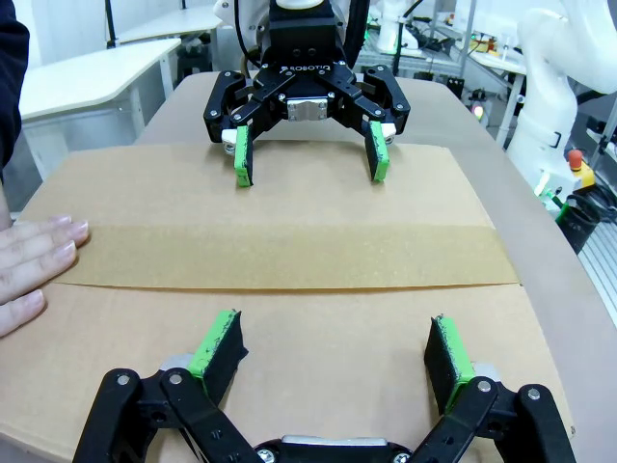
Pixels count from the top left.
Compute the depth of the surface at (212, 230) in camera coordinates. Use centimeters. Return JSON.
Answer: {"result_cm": 20.1}
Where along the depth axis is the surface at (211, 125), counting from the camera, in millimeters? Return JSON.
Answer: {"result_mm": 236}
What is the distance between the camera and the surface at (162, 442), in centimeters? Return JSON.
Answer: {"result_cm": 10.6}
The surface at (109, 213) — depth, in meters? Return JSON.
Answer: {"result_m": 0.211}
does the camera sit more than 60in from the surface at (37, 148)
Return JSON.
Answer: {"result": false}
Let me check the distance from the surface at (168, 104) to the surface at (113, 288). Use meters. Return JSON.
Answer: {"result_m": 0.531}
